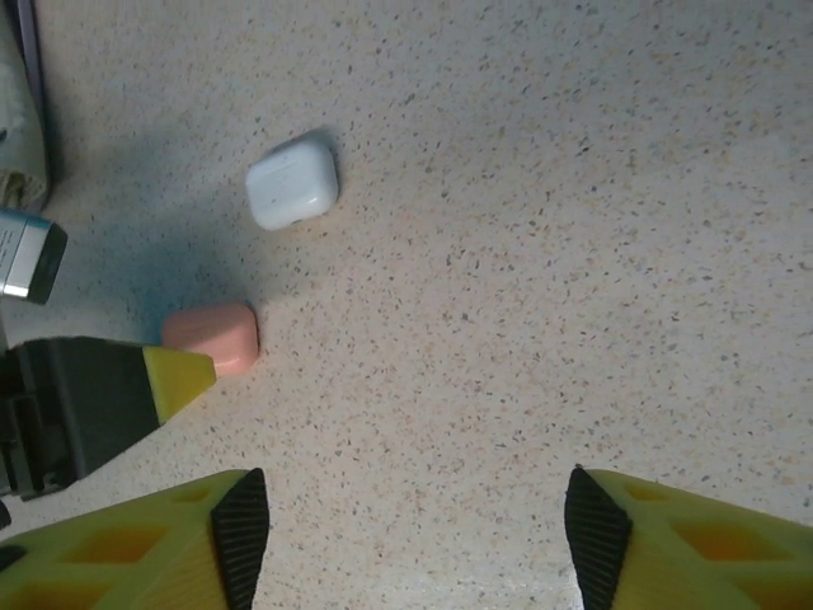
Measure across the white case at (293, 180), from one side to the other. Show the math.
True span ≈ 4.7 cm
Opposite edges: (280, 145), (307, 218)
Apparent span = sqrt((307 - 280)^2 + (218 - 145)^2) = 78 px
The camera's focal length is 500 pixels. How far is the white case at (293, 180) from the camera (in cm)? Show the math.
Depth = focal length * true span / apparent span = 500 * 4.7 / 78 = 30.1 cm
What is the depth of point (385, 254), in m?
0.28
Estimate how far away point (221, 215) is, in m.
0.34
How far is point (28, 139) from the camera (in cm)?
36.6
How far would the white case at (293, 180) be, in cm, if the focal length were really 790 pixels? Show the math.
Depth = focal length * true span / apparent span = 790 * 4.7 / 78 = 47.6 cm
